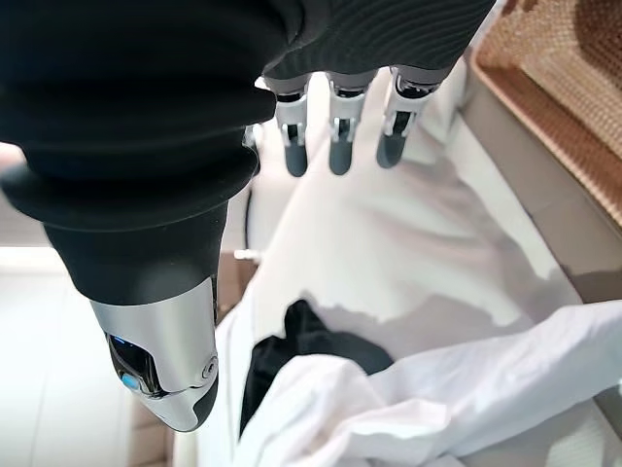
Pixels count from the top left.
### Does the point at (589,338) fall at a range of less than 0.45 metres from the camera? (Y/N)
Y

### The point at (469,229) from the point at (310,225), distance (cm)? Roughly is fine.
22 centimetres or so.

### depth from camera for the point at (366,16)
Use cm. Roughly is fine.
Maybe 7 centimetres.

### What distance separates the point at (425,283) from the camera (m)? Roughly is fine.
Roughly 0.33 metres from the viewpoint.

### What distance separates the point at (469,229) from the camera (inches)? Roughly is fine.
I'd say 14 inches.

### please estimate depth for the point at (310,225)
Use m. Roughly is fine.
Its depth is about 0.49 metres.

